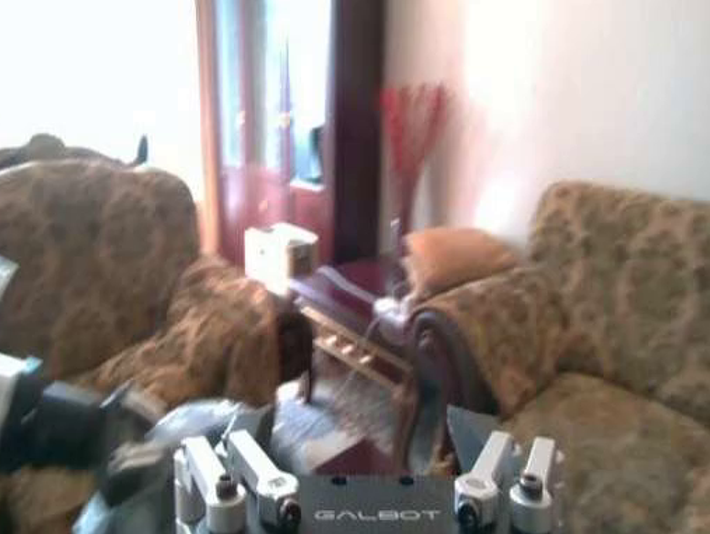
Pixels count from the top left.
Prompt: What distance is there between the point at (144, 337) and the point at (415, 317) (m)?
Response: 1.04

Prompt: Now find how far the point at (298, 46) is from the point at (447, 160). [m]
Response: 1.06

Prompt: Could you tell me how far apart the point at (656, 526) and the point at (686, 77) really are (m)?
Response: 1.30

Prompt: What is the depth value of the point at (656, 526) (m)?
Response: 1.13

